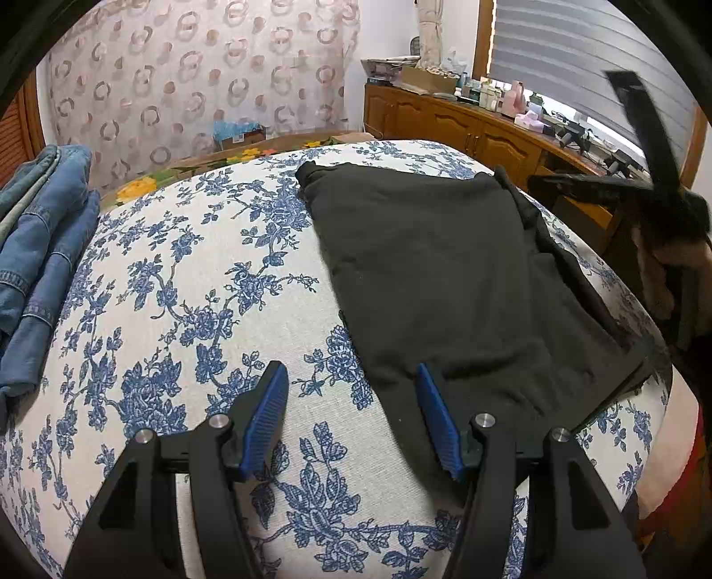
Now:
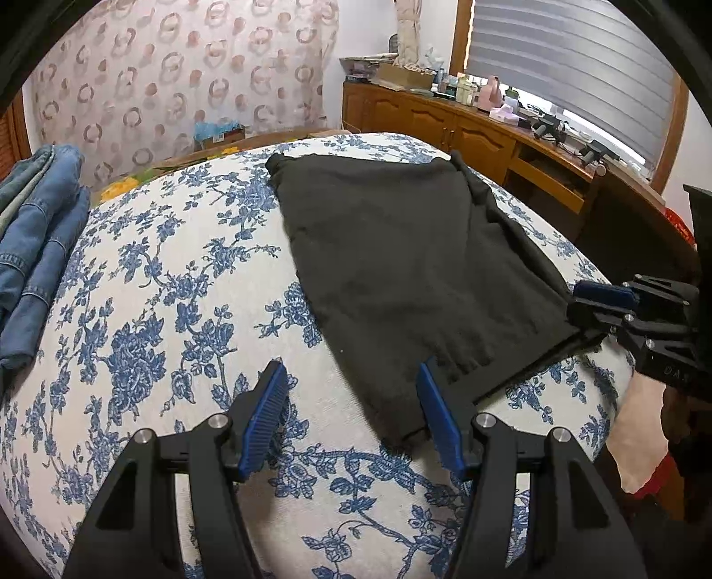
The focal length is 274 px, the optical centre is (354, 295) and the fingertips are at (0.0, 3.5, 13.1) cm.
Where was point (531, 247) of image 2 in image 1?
[586, 284]
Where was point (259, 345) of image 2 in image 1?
[298, 406]
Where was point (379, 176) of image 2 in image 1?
[423, 192]
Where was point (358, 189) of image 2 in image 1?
[402, 207]
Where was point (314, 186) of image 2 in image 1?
[353, 203]
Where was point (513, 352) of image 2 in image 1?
[571, 404]
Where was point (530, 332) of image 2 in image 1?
[587, 381]
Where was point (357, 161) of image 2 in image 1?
[396, 174]
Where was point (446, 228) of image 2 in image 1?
[503, 260]
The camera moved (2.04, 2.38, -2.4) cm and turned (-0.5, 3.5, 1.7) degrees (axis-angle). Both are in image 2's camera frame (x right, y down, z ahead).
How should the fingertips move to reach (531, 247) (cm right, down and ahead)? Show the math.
In image 1: (586, 284)
Lens distortion: too large to triangulate
Estimated depth: about 18.7 cm
Right of the camera: about 14.5 cm
Down from the camera: about -3.9 cm
From the fingertips = (right, down, depth) - fingertips = (14.5, -3.9, 18.7) - (0.0, 3.5, 13.1) = (14.5, -7.4, 5.6) cm
Between the fingers? no
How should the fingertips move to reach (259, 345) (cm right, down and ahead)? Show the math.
In image 1: (298, 406)
Lens distortion: small
Without the rotation = (298, 406) rotated by (0.5, -3.5, -1.7) degrees = (284, 407)
Disparity in y = 407 - 345 = 62 px
Pixels from centre = 407 - 295 = 112 px
Depth = (focal length * move down - pixels from centre * move ahead) / disparity = (274 * 2.38 - 112 * (-2.4)) / 62 = (652.12 - (-268.8)) / 62 = 920.92 / 62 = 14.9 cm
Right of the camera: about -5.5 cm
Down from the camera: about 2.9 cm
From the fingertips = (right, down, depth) - fingertips = (-5.5, 2.9, 14.9) - (0.0, 3.5, 13.1) = (-5.5, -0.6, 1.8) cm
Between the fingers? no
